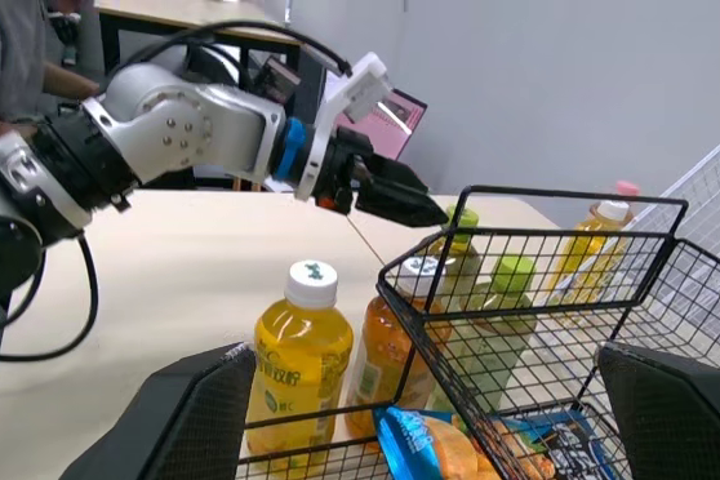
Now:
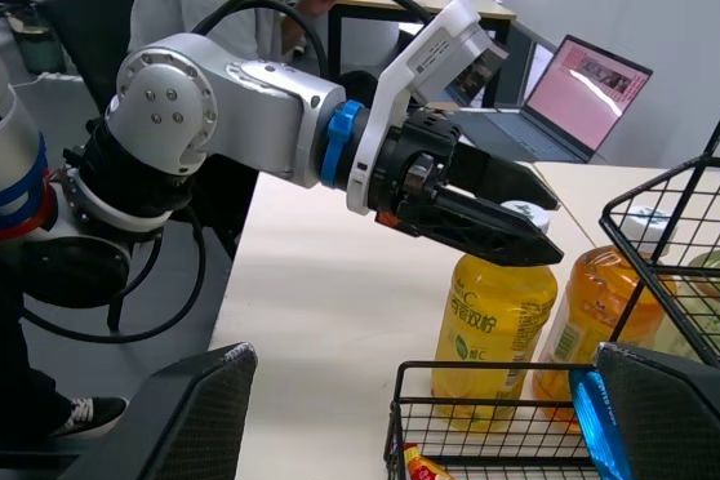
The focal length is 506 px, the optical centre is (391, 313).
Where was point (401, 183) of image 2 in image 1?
moved
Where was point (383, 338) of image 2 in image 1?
hidden
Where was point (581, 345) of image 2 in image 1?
[380, 380]
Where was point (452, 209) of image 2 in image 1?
moved
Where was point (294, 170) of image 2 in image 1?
moved
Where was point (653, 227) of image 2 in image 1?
[427, 275]
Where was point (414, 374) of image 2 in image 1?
hidden
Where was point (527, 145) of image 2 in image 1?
hidden
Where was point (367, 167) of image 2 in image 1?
moved
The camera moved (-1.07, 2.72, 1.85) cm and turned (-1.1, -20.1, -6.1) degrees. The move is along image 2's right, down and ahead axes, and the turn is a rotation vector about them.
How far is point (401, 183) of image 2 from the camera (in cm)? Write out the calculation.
In image 1: it moved, so can't triangulate
Depth by eye ≈ 27.4 cm
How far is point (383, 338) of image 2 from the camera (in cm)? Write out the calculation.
In image 1: hidden, so can't triangulate
Depth by eye ≈ 43.4 cm
